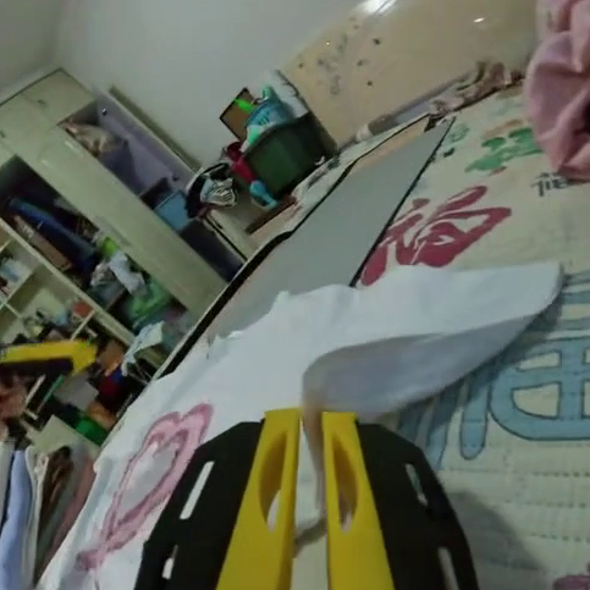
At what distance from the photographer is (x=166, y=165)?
4.416 m

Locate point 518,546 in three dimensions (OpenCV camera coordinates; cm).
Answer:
(13.2, 12.9, 13.2)

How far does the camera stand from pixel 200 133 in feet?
13.280

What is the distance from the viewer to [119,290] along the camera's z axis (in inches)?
159.36

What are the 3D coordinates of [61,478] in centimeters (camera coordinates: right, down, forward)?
(-79.9, 53.6, 87.2)

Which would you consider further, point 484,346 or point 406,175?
point 406,175

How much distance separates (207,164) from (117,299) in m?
2.005

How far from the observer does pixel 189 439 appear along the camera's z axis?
0.553 meters

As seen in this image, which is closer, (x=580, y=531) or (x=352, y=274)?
(x=580, y=531)

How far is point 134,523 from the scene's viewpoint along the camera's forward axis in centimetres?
45.5

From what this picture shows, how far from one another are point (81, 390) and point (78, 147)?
3.064m

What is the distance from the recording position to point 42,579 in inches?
22.65

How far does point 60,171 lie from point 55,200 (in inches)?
14.41

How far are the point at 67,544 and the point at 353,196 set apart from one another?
1.431m

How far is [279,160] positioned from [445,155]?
2304 millimetres

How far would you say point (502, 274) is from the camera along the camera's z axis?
0.353 meters

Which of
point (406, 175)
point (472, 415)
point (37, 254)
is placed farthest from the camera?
point (37, 254)

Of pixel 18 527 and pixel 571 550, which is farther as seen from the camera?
pixel 18 527

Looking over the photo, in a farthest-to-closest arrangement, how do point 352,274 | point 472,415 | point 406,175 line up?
point 406,175 → point 352,274 → point 472,415

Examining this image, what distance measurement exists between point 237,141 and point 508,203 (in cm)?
394.2

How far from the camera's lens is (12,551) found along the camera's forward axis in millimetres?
610

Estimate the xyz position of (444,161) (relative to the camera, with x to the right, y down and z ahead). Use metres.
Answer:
(0.391, -0.387, 0.897)

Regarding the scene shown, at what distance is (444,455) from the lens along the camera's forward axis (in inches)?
8.69
